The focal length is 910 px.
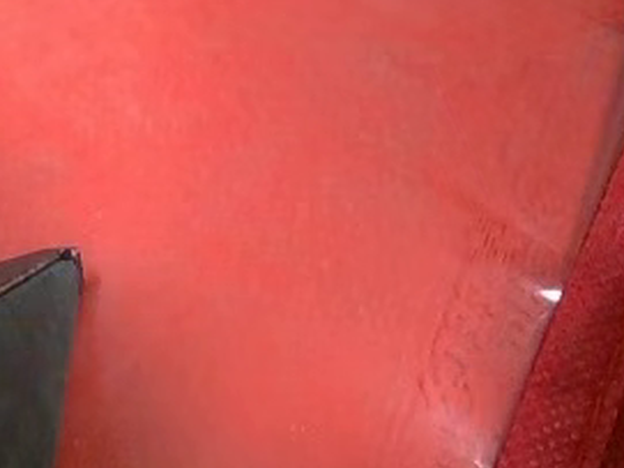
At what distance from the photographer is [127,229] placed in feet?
0.359

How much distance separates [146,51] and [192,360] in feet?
0.135

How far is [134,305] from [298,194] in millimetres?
24

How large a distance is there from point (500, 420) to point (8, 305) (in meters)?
0.055

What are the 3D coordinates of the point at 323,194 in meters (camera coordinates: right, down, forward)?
(0.001, -0.005, 0.112)

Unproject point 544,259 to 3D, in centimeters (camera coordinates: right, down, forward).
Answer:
(2.8, 0.3, 11.0)

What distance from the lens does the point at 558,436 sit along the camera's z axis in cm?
10.1

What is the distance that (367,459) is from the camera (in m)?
0.102

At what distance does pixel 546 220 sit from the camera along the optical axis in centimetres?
11.2

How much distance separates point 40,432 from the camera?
0.090 meters

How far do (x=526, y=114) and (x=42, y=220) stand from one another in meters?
0.062

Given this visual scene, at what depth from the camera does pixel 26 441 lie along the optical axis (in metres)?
0.085

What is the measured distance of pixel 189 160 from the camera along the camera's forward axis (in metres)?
0.113

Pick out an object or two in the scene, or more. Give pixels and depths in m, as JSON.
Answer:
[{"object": "table tennis paddle", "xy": [125, 146], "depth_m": 0.113}]

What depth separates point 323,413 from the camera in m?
0.103
